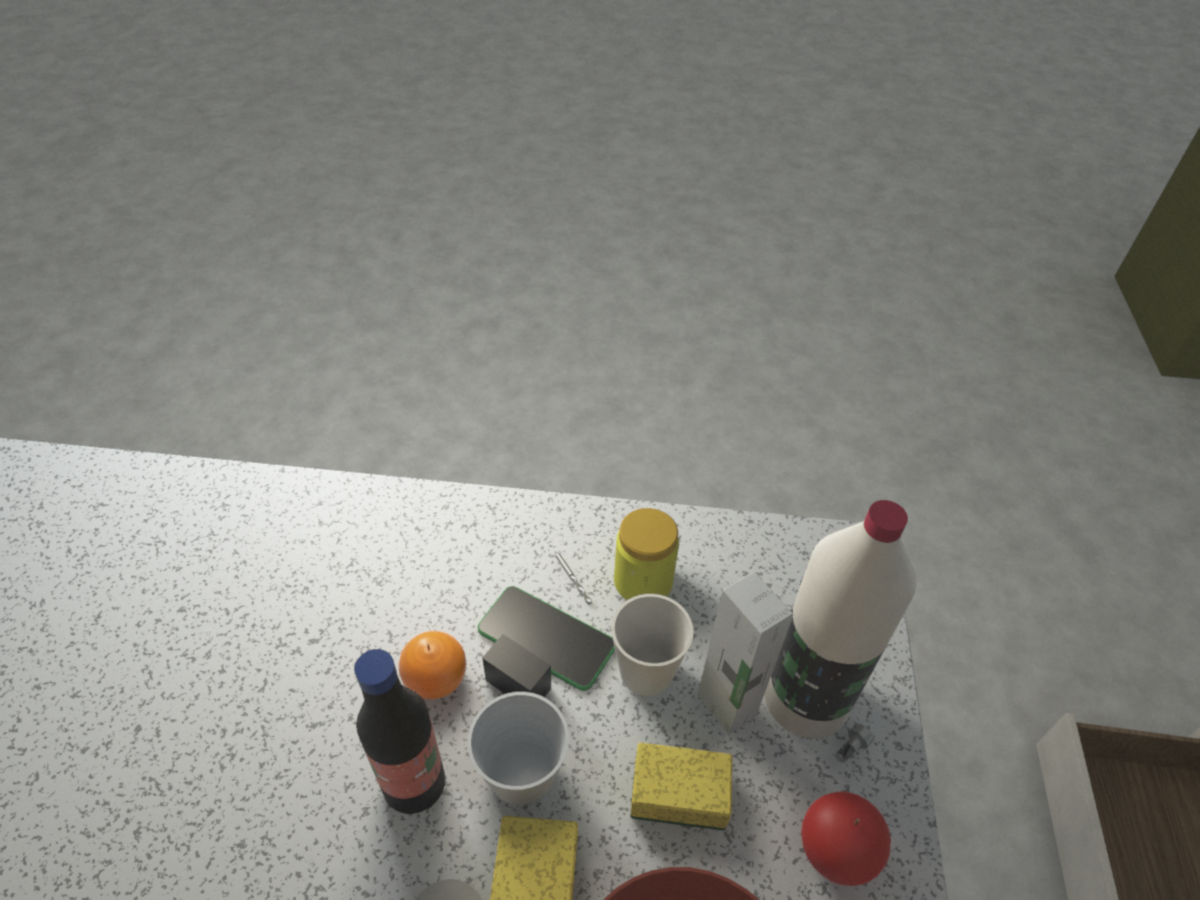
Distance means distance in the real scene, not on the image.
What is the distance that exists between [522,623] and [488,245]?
1725 mm

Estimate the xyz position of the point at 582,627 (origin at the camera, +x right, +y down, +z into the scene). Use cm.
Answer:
(-1.9, 19.2, 94.8)

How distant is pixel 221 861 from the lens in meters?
0.788

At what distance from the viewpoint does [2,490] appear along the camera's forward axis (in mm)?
1062

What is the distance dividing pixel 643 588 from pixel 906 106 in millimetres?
2748

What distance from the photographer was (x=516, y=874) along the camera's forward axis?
75.2cm

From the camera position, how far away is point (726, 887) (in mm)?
726

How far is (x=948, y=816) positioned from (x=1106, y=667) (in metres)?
0.464

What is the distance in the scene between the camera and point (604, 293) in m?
2.347

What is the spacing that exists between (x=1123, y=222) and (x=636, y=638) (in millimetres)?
2471

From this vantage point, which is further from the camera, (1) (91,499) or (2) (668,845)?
(1) (91,499)

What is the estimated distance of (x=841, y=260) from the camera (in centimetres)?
247.4

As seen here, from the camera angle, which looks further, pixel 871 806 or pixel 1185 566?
pixel 1185 566

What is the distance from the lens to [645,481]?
191.4cm

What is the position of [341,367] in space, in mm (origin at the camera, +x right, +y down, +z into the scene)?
(-629, -201, 2128)

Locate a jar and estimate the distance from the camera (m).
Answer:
(646, 553), 0.904 m

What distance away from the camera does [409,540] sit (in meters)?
1.028

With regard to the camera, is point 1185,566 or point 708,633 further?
point 1185,566
